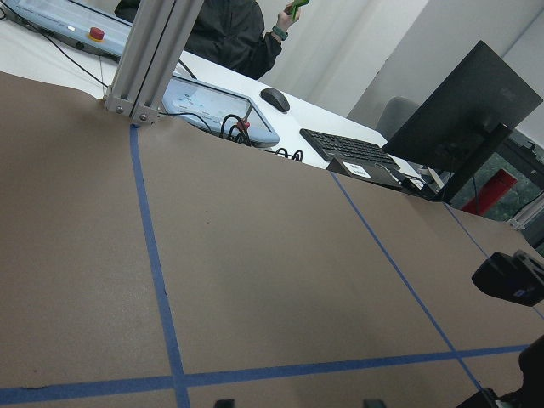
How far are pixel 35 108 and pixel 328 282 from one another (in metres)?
0.409

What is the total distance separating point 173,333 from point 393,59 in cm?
226.9

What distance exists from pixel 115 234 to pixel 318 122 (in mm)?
1101

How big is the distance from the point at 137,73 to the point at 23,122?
0.484 feet

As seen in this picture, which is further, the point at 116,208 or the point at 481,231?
the point at 481,231

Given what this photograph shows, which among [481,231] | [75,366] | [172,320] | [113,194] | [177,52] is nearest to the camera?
[75,366]

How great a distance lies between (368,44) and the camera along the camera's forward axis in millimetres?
2330

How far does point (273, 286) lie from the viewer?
0.439 metres

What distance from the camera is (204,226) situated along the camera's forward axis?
1.496 feet

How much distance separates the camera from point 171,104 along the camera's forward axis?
82.4cm

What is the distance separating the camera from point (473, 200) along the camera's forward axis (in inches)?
50.56

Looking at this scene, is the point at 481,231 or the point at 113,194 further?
the point at 481,231

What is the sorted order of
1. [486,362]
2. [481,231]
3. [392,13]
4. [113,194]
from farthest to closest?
[392,13]
[481,231]
[486,362]
[113,194]

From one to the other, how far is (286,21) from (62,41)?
40.66 inches

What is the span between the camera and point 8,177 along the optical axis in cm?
36.3

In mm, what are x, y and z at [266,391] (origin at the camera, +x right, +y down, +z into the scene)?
(-5, 157, 334)

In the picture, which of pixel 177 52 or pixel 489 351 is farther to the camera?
pixel 489 351

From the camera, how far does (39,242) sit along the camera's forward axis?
0.329m

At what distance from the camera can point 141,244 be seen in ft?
1.268

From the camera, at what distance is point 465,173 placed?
1093 mm

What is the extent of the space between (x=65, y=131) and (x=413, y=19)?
213.5 centimetres

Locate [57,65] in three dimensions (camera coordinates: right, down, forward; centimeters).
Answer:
(-42.1, -27.6, 77.1)

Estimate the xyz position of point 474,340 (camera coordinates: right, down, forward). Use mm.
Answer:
(299, 199, 580)
